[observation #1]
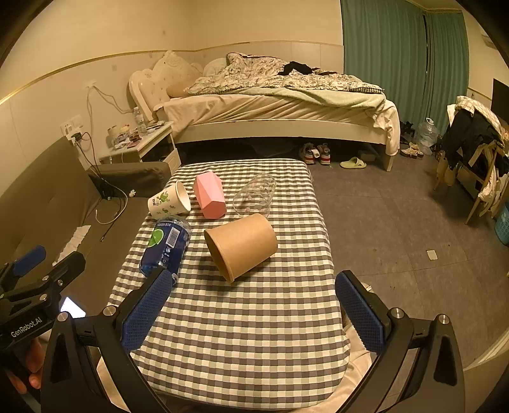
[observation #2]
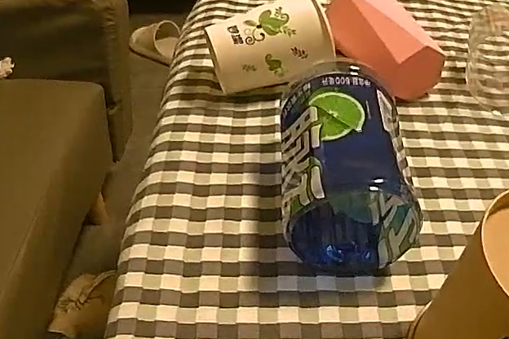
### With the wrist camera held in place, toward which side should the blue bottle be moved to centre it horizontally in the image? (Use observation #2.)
Left

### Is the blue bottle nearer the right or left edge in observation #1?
Left

